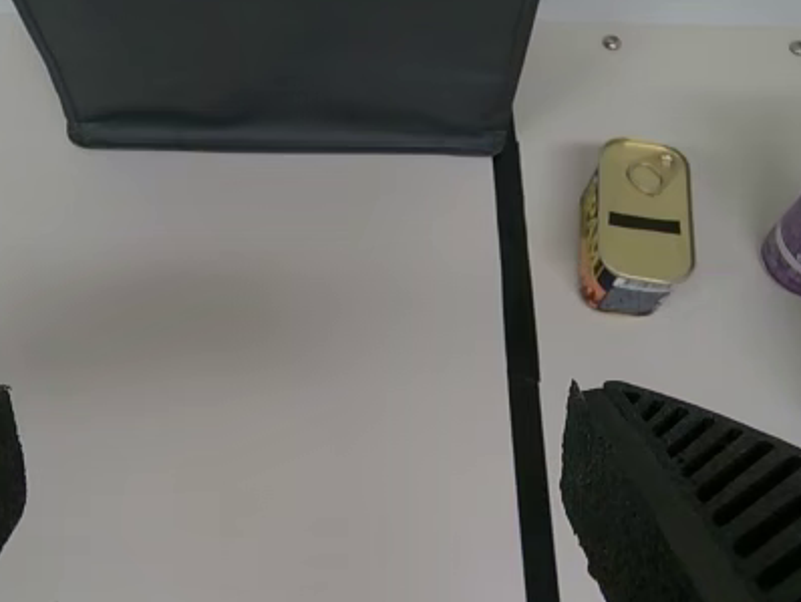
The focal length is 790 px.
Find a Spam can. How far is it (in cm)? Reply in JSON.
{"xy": [636, 204], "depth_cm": 47.0}
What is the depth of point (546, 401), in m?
0.465
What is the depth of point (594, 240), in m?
0.466
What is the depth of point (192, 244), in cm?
50.5
